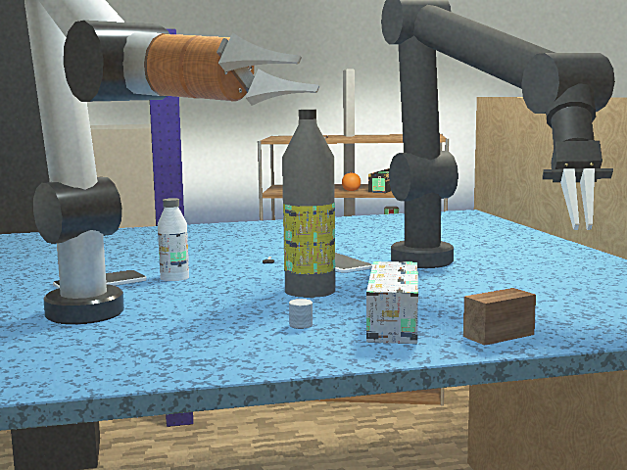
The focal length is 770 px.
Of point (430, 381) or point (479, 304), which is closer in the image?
point (430, 381)

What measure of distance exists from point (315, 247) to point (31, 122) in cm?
119.8

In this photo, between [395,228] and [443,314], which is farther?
[395,228]

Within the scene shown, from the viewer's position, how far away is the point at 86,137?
3.780 ft

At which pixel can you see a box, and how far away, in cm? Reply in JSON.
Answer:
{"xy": [392, 303], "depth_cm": 104.1}

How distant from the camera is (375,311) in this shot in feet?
3.43

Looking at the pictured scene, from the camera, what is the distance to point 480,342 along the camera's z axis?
3.435ft

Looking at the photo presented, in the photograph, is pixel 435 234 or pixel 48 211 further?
pixel 435 234

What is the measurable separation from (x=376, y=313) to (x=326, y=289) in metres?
0.26

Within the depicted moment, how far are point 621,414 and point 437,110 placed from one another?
2.387 feet

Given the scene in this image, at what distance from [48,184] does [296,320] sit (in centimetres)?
41.9

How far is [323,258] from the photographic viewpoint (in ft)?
4.21

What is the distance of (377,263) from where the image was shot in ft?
3.96

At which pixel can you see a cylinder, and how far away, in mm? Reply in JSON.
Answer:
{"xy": [300, 313], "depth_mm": 1115}

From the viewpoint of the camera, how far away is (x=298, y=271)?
128.6 centimetres

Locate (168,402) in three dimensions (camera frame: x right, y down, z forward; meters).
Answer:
(-0.169, 0.197, 0.893)

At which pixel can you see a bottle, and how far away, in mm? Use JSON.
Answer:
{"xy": [309, 211], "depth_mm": 1263}

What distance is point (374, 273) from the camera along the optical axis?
45.01 inches

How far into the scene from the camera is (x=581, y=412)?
5.688 feet

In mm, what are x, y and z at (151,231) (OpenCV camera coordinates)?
(-410, -9, 1929)
